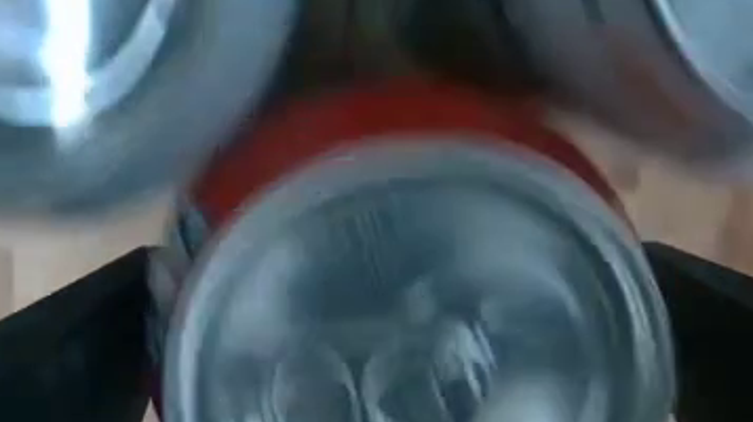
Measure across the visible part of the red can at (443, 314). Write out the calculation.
True size ≈ 5.1 cm
Edges: (172, 319), (661, 311)
Size in the image = √((661 − 172)² + (319 − 311)²) = 489 px
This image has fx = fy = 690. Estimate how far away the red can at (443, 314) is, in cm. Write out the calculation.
Depth = focal length × true size / size in the image = 690 × 5.1 / 489 = 7.2 cm
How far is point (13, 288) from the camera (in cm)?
19.0
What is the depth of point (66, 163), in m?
0.07
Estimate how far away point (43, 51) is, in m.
0.07
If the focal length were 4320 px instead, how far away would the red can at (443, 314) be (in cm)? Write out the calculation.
Depth = focal length × true size / size in the image = 4320 × 5.1 / 489 = 45.1 cm
